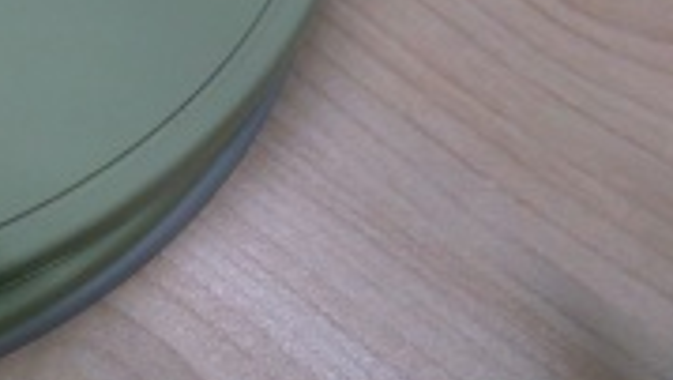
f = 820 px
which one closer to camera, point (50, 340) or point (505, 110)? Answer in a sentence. Point (50, 340) is closer to the camera.
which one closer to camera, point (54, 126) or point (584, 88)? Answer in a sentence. Point (54, 126) is closer to the camera.
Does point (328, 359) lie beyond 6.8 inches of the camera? no
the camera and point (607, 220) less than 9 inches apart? yes
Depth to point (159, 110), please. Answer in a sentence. The camera is 4.3 inches from point (159, 110).
